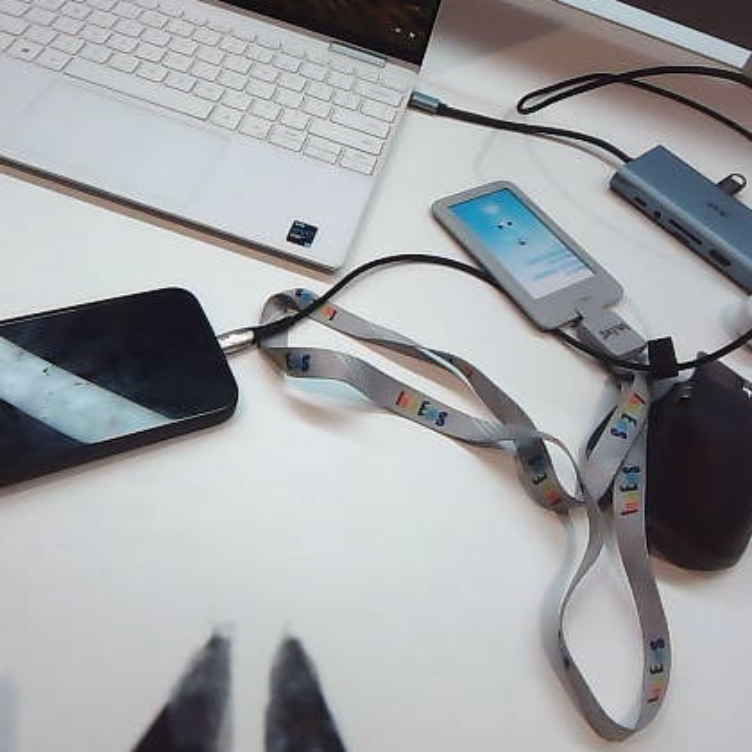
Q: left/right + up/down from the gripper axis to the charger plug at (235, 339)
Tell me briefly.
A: You'd move 4.2 centimetres left and 13.4 centimetres down.
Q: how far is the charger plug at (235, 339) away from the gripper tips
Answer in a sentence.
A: The distance separating the charger plug at (235, 339) from the fingertips is 31.4 centimetres.
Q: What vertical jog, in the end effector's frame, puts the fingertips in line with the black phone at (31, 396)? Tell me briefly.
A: The gripper should go 13.3 centimetres down.
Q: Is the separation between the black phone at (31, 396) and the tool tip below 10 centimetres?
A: nope
